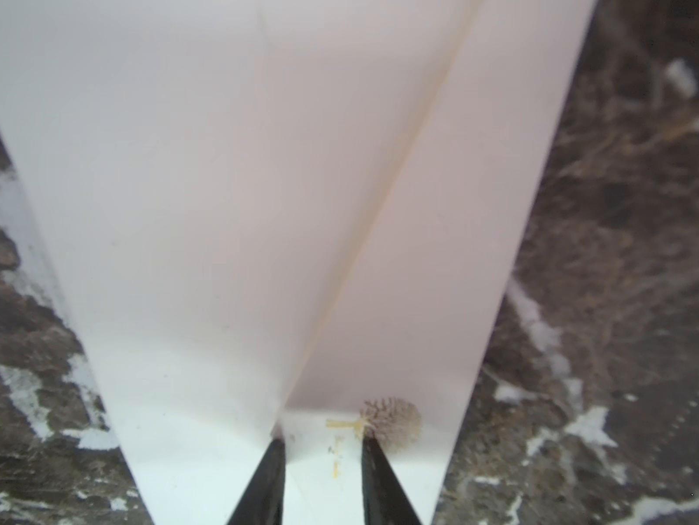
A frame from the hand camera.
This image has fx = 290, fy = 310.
The small gold emblem at [392, 422], relative to the gripper: left side or right side? Use a full sentence. Answer: To bring the tool in line with the small gold emblem at [392, 422], nudge it right.
